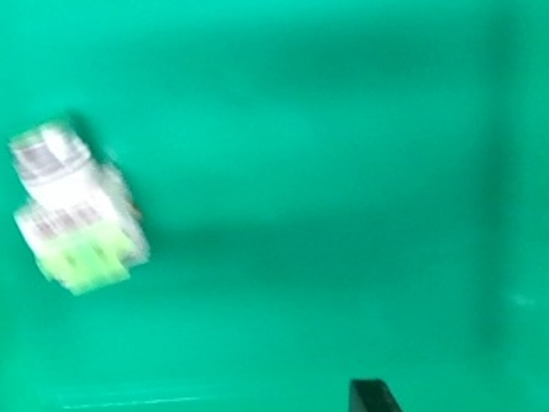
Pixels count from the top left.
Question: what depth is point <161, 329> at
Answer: 30.4 centimeters

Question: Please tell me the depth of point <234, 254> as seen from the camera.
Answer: 29.2 centimeters

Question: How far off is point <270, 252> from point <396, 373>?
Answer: 8.4 centimeters

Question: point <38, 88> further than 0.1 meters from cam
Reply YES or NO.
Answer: YES

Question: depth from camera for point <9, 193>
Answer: 27.3 centimeters

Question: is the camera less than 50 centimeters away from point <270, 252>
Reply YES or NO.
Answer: YES

